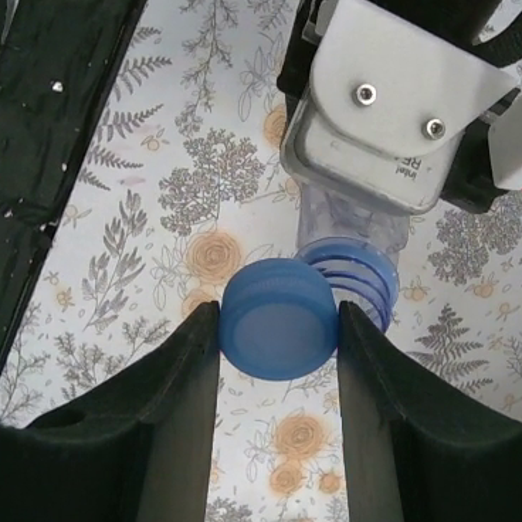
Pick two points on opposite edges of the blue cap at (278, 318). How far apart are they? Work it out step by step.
Actual size ≈ 3.2 cm
Opposite edges: (278, 258), (278, 379)
Size in the image = 379 - 258 = 121 px
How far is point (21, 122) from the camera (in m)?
0.37
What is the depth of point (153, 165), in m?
0.38
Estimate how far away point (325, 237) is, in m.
0.16
